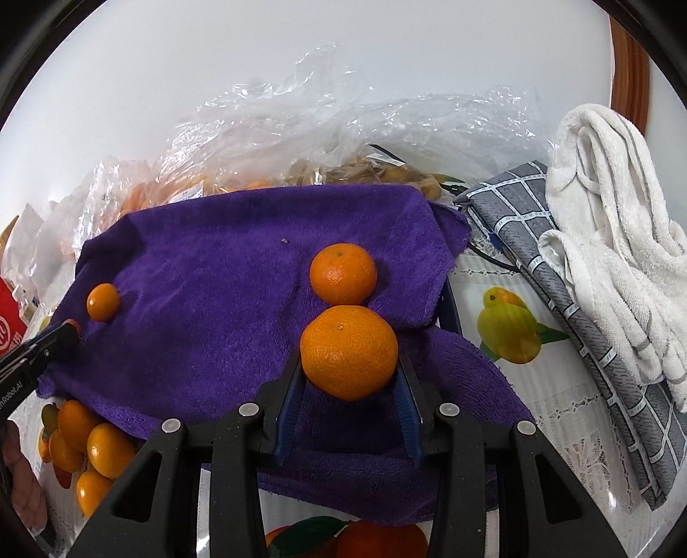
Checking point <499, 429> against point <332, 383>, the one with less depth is point <499, 429>.
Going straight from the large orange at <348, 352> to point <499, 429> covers 6.1 centimeters.
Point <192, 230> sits 22.7 centimeters from the camera.
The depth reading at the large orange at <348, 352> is 9.5 centimeters.
